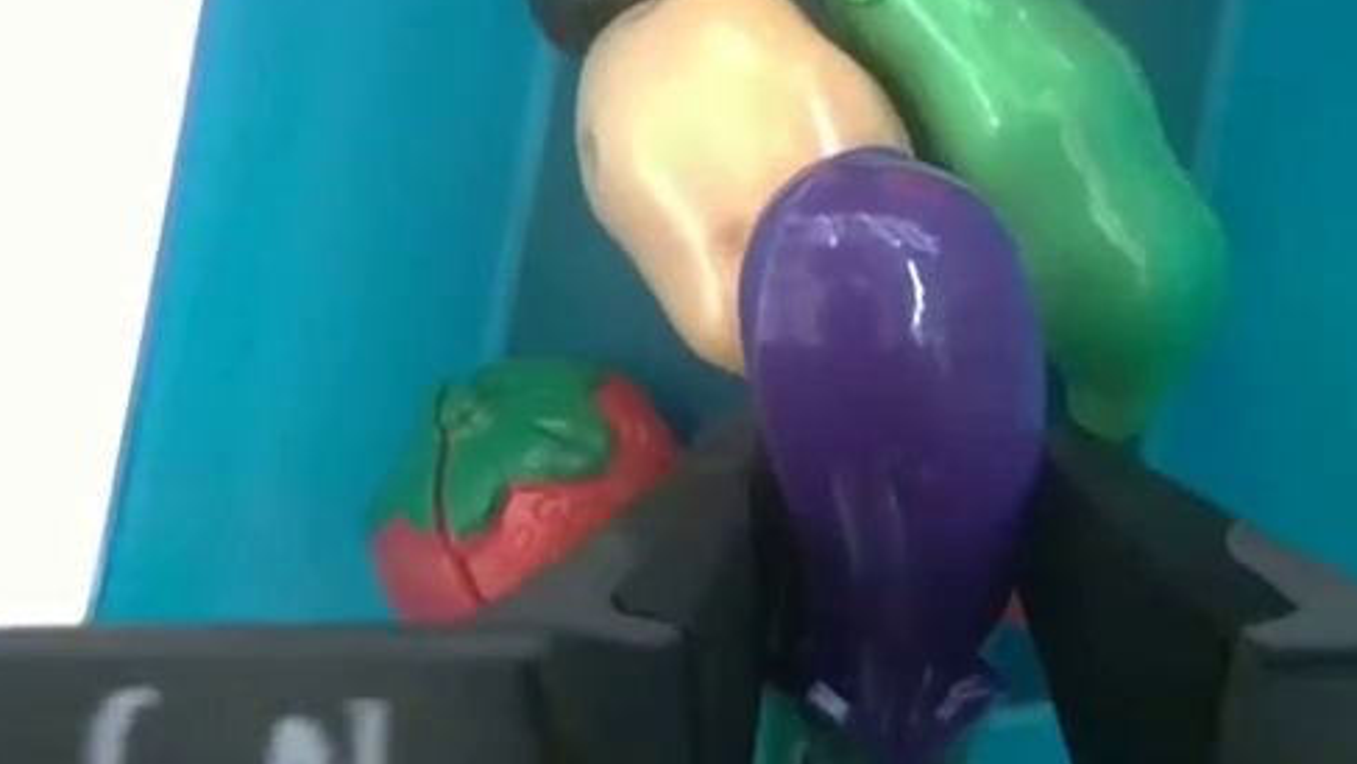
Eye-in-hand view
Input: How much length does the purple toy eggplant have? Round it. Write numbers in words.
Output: Six centimetres
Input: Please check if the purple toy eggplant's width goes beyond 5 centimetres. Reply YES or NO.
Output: NO
